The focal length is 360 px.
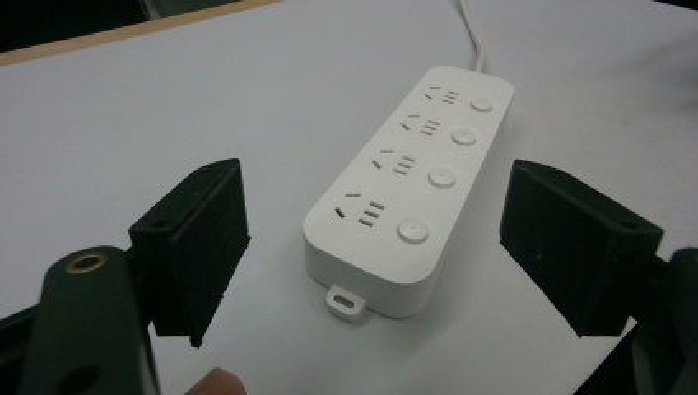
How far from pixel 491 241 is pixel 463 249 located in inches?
0.72

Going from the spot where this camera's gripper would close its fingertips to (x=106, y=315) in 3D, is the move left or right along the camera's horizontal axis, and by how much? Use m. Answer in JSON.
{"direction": "left", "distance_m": 0.049}

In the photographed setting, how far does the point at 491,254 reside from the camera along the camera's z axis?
0.199 m

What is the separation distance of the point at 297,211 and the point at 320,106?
123 mm

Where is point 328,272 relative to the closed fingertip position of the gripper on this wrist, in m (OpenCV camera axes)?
(-0.020, 0.034, 0.063)

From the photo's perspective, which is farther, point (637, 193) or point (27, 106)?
point (27, 106)

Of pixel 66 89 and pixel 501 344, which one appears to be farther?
pixel 66 89

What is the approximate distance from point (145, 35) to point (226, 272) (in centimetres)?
44.1

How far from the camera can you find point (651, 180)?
24.0 cm

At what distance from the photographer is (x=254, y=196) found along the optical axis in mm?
233

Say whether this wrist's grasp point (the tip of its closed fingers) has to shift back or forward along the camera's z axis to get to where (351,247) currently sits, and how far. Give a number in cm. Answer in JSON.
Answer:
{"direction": "forward", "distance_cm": 5.6}

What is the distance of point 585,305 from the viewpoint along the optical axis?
0.079m

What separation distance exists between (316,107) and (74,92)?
0.229 m

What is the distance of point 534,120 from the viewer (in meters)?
0.290

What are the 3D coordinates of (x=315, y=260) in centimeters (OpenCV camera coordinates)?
(-1.7, 3.1, 17.6)

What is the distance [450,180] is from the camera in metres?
0.196

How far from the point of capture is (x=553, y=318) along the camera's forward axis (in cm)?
17.3

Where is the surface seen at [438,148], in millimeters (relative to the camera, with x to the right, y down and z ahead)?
(55, -30, 218)

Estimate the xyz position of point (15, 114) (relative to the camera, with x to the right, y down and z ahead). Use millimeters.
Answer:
(-287, -72, 306)

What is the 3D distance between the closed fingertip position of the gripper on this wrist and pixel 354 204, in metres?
0.075

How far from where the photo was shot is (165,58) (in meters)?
0.379

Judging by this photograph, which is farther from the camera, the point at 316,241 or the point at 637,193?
the point at 637,193

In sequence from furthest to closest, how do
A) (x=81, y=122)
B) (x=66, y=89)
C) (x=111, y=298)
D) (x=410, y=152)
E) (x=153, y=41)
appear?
(x=153, y=41), (x=66, y=89), (x=81, y=122), (x=410, y=152), (x=111, y=298)

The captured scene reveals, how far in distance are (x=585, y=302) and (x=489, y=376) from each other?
93 mm

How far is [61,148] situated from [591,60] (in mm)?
491

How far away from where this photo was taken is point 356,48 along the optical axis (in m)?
0.391

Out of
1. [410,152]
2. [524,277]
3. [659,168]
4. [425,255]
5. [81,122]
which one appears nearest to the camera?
[425,255]
